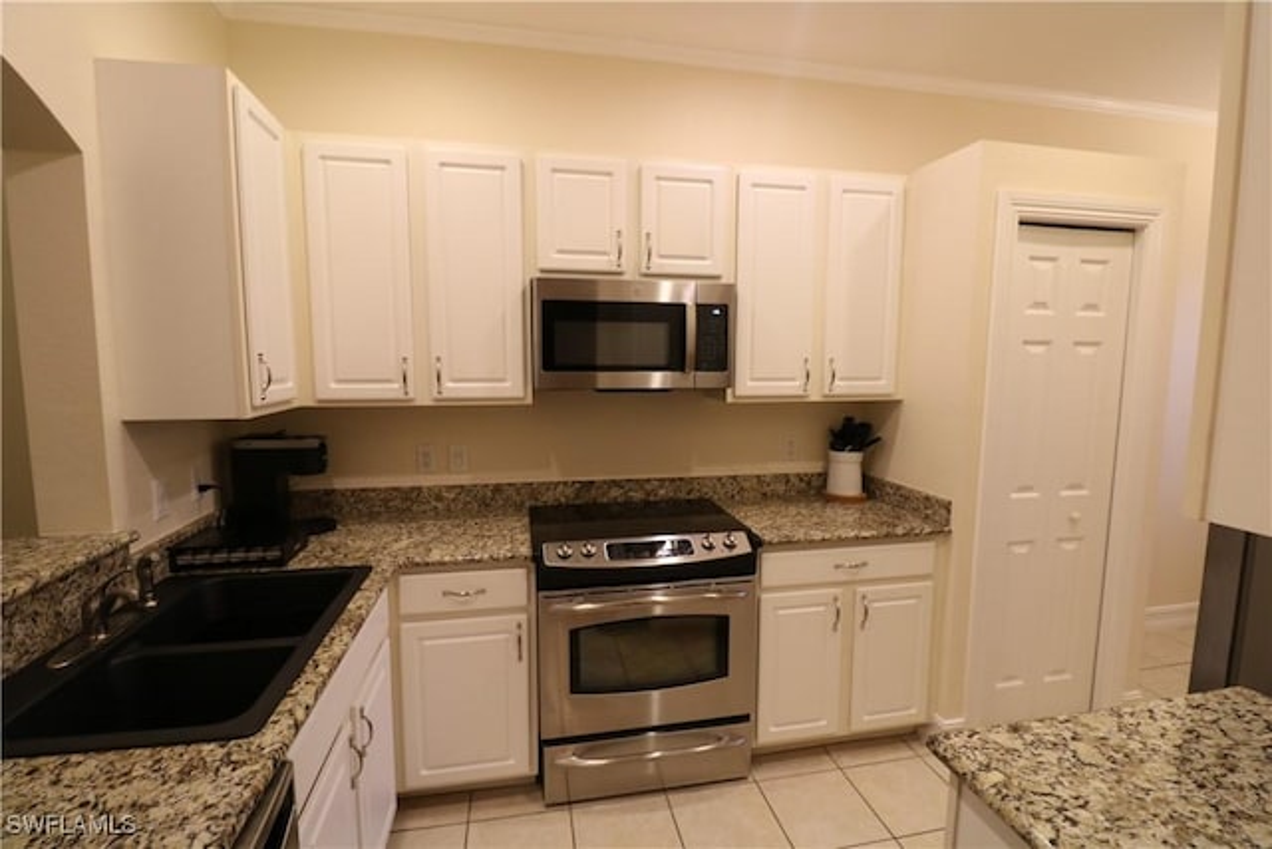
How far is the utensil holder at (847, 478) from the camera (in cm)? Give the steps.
Endpoints: (845, 450), (845, 500)
Actual size ≈ 22.6 cm
Size in the image = 500 - 450 = 50 px
Focal length ≈ 580 px
Distance = focal length · actual size / size in the image = 580 · 22.6 / 50 = 262.2 cm
